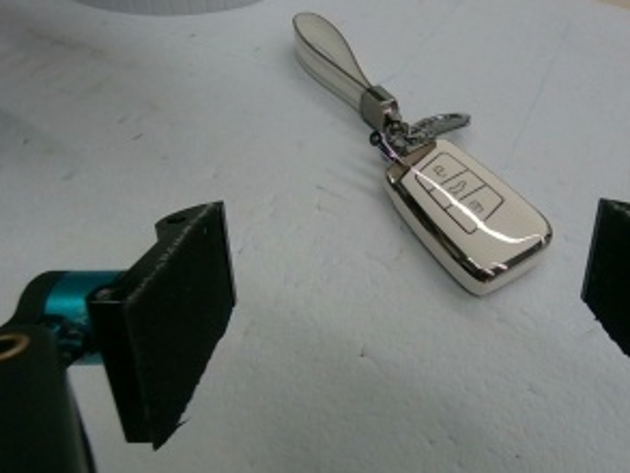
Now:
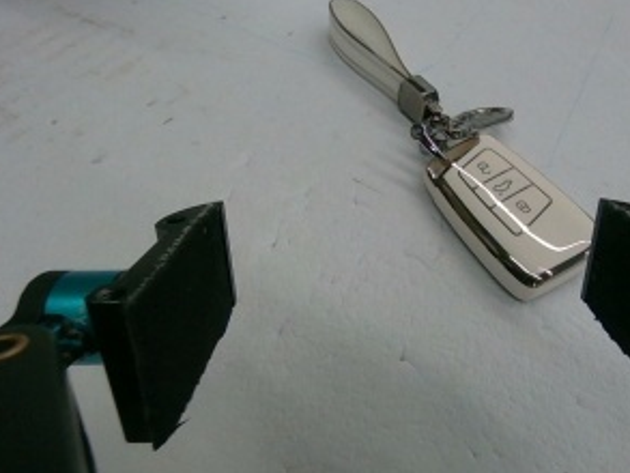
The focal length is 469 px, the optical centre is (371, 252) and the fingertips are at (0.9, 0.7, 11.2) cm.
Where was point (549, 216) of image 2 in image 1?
[501, 214]
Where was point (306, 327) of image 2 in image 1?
[270, 329]
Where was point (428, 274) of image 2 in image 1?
[388, 273]
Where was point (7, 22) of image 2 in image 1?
out of view
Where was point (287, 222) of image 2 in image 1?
[252, 229]
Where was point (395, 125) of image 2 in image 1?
[358, 133]
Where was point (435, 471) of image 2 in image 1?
[393, 459]
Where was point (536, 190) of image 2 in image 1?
[489, 190]
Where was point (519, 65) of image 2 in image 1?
[477, 73]
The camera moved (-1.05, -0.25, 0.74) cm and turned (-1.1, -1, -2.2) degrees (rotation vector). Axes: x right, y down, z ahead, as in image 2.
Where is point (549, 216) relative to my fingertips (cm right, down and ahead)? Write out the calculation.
In image 1: (501, 214)
Lens distortion: small
Corrected for the turn = (501, 214) rotated by (1.1, 1, 2.2) degrees = (512, 210)
Parallax in x = 512 - 549 = -37 px
Pixels from centre = 512 - 371 = 141 px
Depth = (focal length · move right - pixels from centre · move ahead) / parallax = (469 · (-1.05) - 141 · 0.74) / (-37) = (-492.45 - 104.34) / (-37) = -596.79 / (-37) = 16.1 cm
Right of the camera = (x - centre x) · depth / focal length = (549 - 371) · 16.1 / 469 = 6.1 cm
Down from the camera = (y - centre y) · depth / focal length = (216 - 252) · 16.1 / 469 = -1.2 cm
Offset = (right, down, depth) - fingertips = (6.1, -1.2, 16.1) - (0.9, 0.7, 11.2) = (5.2, -1.9, 4.9) cm
Between the fingers? no
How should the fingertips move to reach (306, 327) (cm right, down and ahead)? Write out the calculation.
In image 1: (270, 329)
Lens distortion: small
Corrected for the turn = (270, 329) rotated by (1.1, 1, 2.2) degrees = (276, 316)
Parallax in x = 276 - 306 = -30 px
Pixels from centre = 276 - 371 = -95 px
Depth = (focal length · move right - pixels from centre · move ahead) / parallax = (469 · (-1.05) - (-95) · 0.74) / (-30) = (-492.45 - (-70.3)) / (-30) = -422.15 / (-30) = 14.1 cm
Right of the camera = (x - centre x) · depth / focal length = (306 - 371) · 14.1 / 469 = -2.0 cm
Down from the camera = (y - centre y) · depth / focal length = (327 - 252) · 14.1 / 469 = 2.3 cm
Offset = (right, down, depth) - fingertips = (-2.0, 2.3, 14.1) - (0.9, 0.7, 11.2) = (-2.9, 1.6, 2.9) cm
Between the fingers? no
